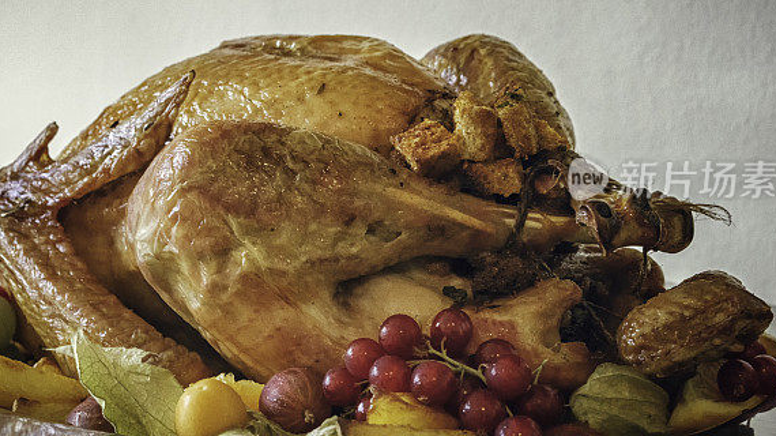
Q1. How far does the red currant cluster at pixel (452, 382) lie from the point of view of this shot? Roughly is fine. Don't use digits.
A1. twenty-five inches

